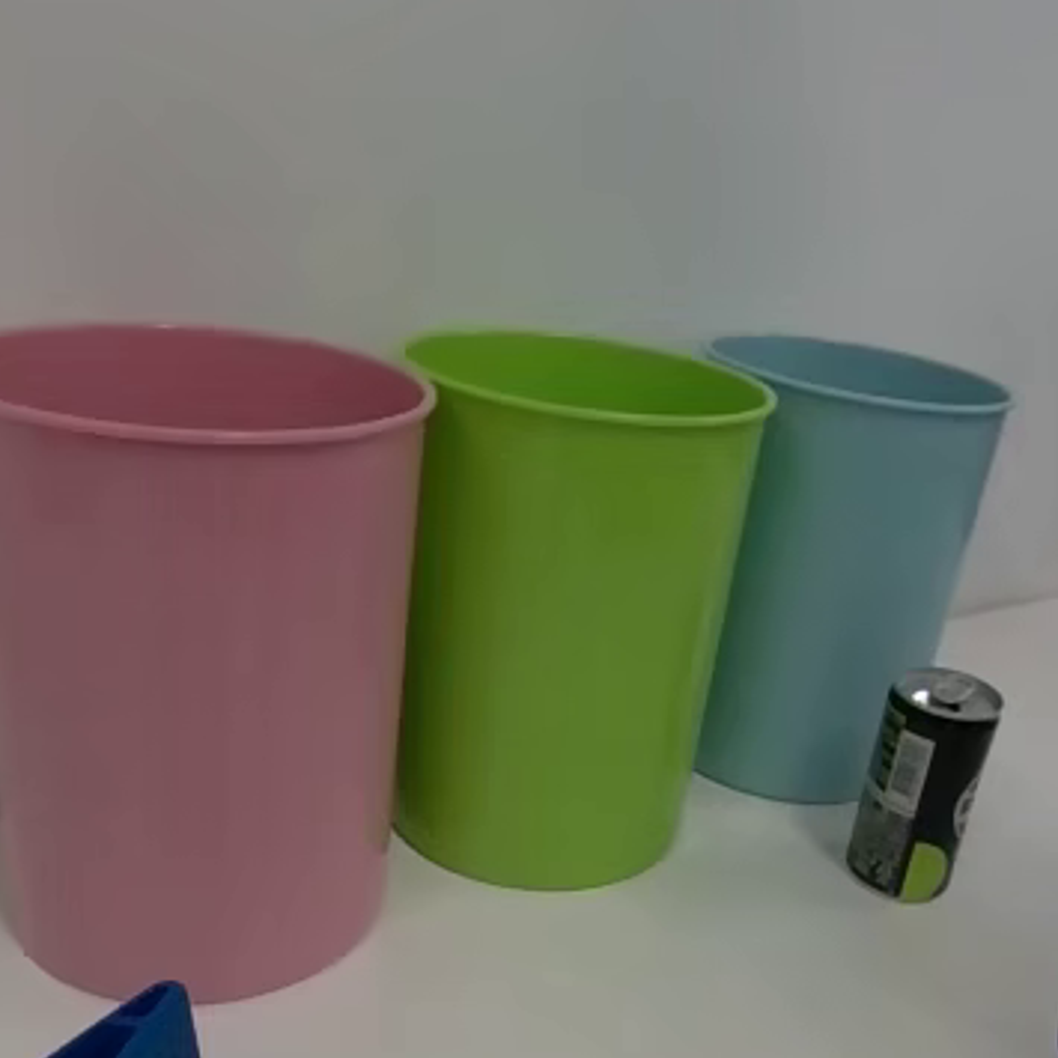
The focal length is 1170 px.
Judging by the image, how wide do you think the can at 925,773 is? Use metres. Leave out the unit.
0.048
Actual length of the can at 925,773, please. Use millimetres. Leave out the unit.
108
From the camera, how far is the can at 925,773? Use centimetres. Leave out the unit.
52.7
